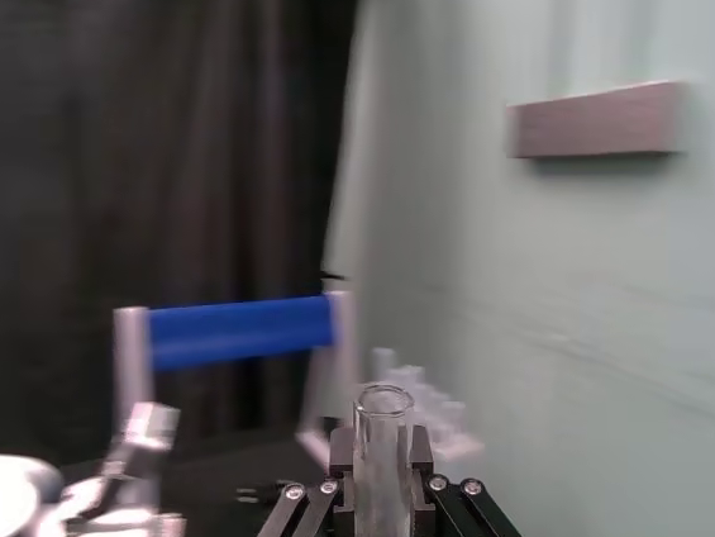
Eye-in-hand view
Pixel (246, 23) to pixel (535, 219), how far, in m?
0.782

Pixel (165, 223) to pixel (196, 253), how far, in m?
0.096

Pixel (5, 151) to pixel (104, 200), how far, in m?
0.212

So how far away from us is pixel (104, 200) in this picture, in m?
1.105

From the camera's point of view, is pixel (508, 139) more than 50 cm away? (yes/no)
yes

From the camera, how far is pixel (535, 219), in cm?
76.9

